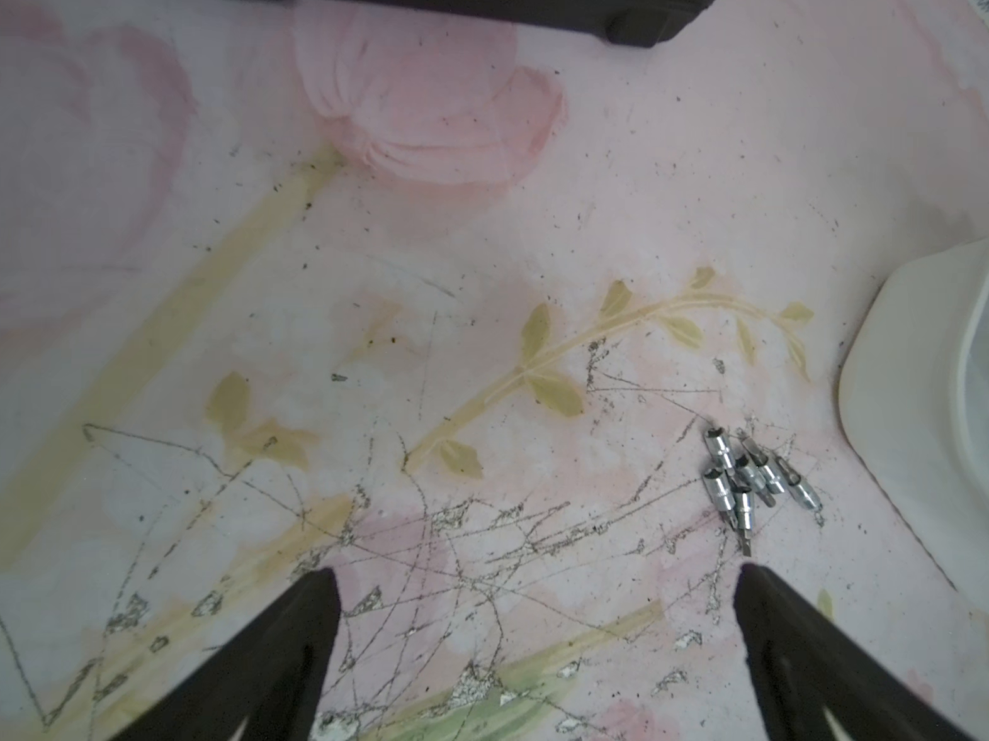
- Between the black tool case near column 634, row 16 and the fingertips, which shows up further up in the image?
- The black tool case near column 634, row 16.
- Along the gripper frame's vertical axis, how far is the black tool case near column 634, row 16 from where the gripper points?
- Up: 0.129 m.
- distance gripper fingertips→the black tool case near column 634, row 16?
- About 0.217 m.
